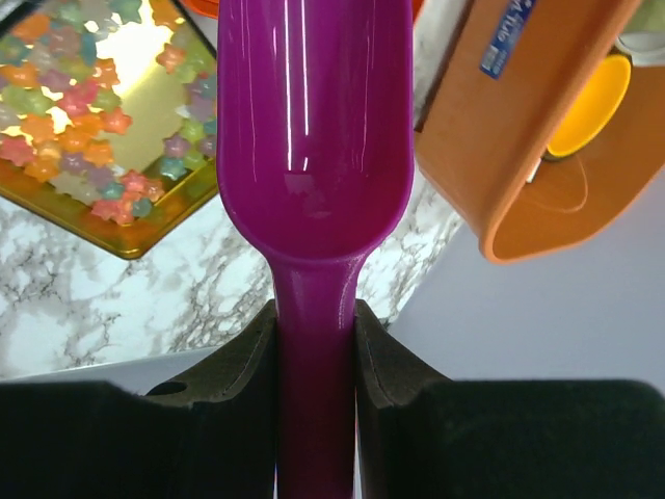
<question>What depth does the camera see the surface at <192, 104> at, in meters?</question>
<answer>0.333 meters</answer>
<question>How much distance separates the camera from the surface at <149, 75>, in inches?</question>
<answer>12.0 inches</answer>
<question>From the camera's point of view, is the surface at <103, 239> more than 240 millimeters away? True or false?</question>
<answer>true</answer>
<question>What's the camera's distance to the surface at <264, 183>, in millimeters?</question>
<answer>107 millimeters</answer>
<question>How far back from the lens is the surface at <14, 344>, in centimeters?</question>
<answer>41.8 centimeters</answer>
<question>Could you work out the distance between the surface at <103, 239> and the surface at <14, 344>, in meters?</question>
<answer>0.188 meters</answer>
